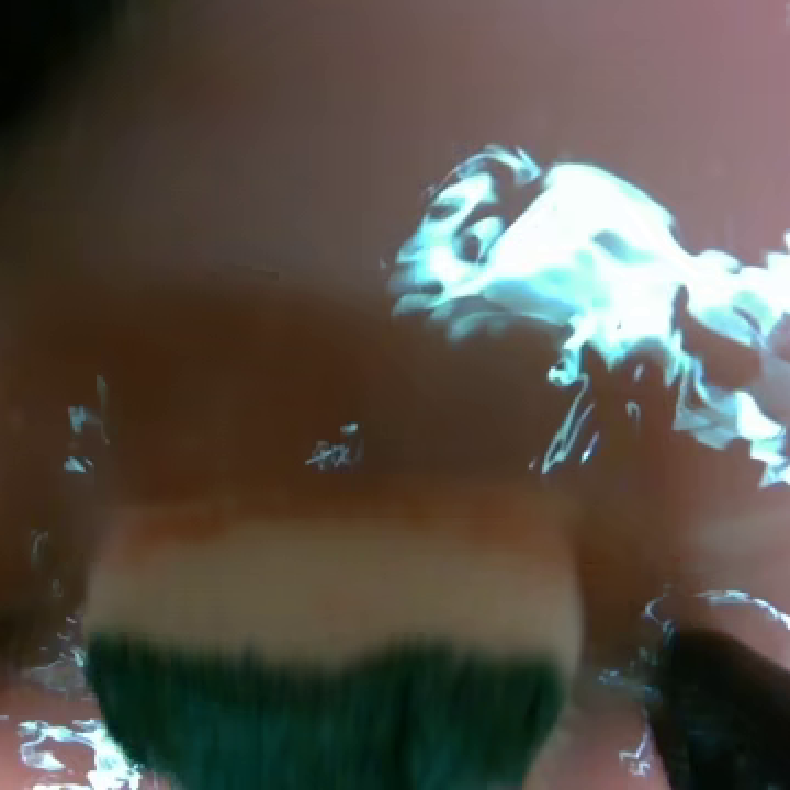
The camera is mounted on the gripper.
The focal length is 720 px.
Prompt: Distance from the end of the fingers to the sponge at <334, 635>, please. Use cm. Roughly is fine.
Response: 3 cm

